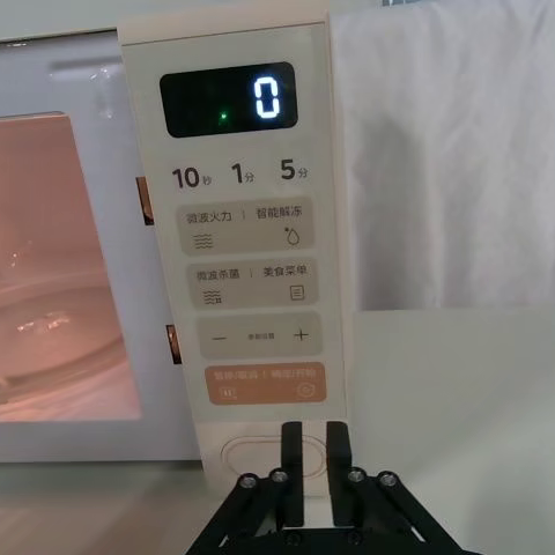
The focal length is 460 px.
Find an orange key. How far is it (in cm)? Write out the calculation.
Location: (259, 385)
Edge pixels: (206, 385), (325, 381)
Size in the image = √((325 - 206)² + (385 - 381)²) = 119 px
Real size ≈ 5.9 cm
Depth = focal length × real size / size in the image = 460 × 5.9 / 119 = 22.8 cm
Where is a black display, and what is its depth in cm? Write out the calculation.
Location: (229, 97)
Edge pixels: (164, 106), (296, 94)
Size in the image = √((296 - 164)² + (106 - 94)²) = 133 px
Real size ≈ 5.2 cm
Depth = focal length × real size / size in the image = 460 × 5.2 / 133 = 18.0 cm
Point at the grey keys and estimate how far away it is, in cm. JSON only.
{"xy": [249, 227], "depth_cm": 19.5}
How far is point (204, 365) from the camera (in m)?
0.22
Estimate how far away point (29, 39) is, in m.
0.18
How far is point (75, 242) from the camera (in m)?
0.53
